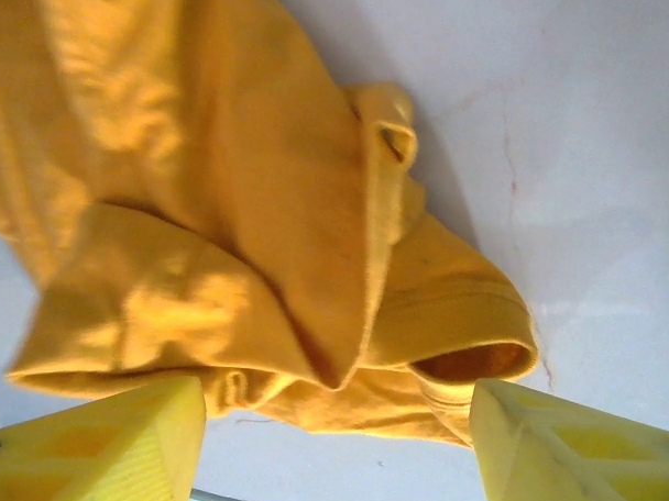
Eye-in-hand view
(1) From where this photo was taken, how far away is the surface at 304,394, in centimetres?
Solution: approx. 21.1 centimetres
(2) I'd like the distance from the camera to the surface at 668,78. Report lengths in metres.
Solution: approx. 0.128 metres
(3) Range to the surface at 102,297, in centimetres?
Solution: approx. 14.3 centimetres
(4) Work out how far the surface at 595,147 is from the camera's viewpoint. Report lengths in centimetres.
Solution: approx. 14.1 centimetres
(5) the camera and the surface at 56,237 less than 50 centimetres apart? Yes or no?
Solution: yes
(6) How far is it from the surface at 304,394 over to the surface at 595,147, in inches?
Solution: approx. 6.3 inches
